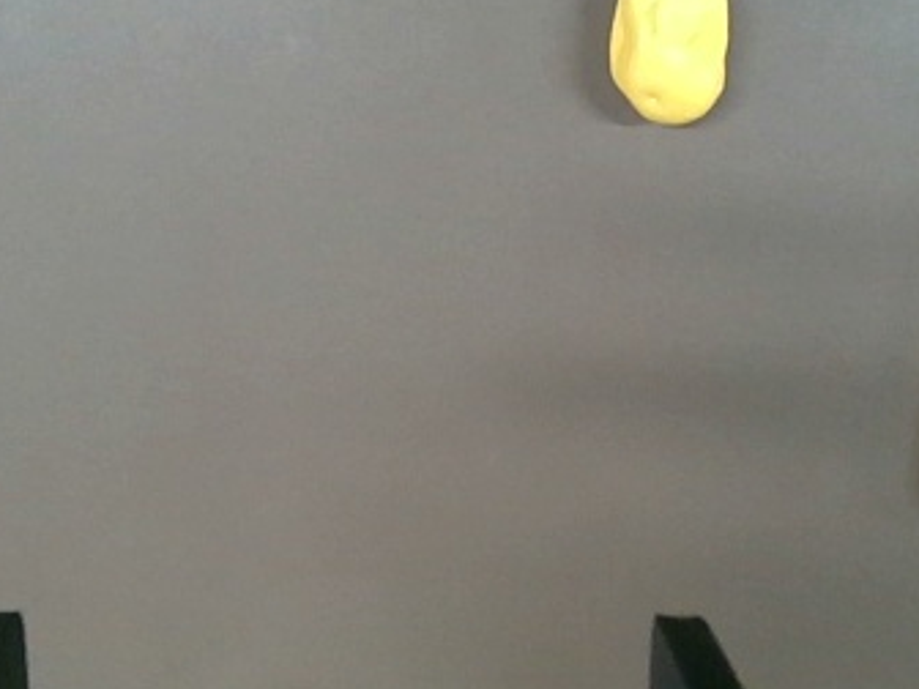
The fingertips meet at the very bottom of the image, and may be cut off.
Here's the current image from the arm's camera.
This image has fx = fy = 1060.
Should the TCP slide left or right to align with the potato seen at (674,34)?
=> right
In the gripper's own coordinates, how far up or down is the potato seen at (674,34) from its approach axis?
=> 153 mm up
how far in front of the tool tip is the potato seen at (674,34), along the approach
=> 367 mm
